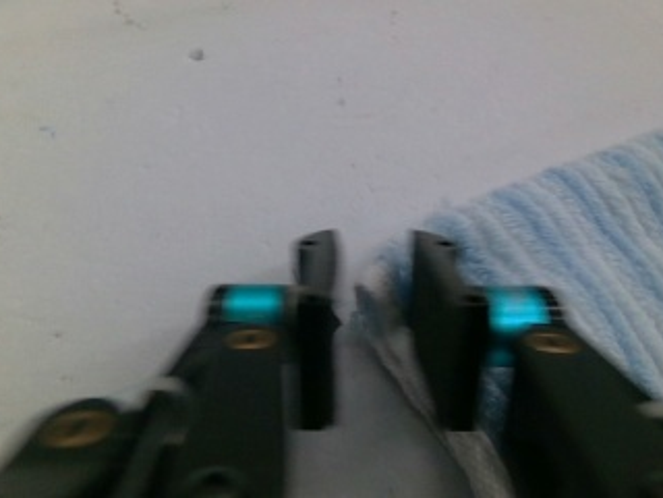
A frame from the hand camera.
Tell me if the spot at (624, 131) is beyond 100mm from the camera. yep
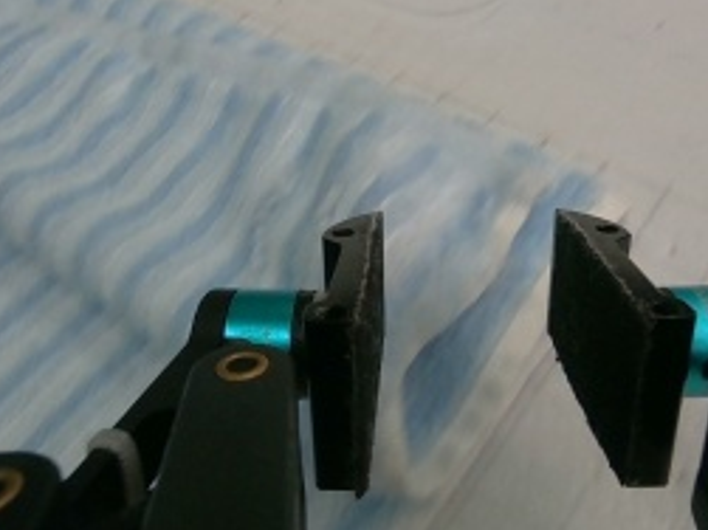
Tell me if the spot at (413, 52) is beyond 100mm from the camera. yep
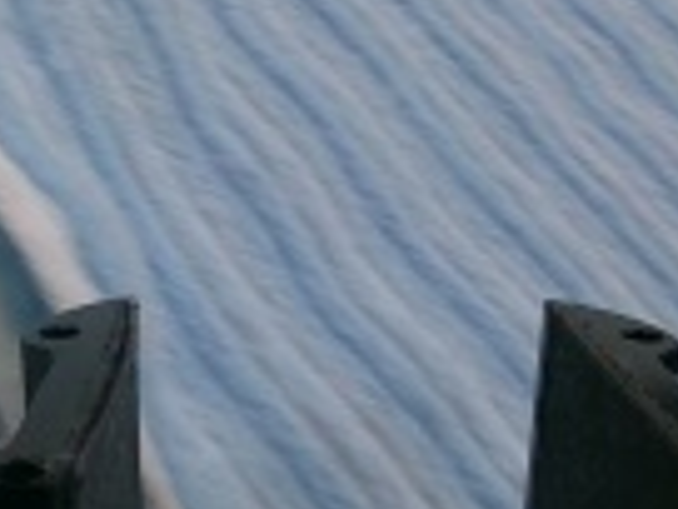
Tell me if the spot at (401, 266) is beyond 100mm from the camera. yep
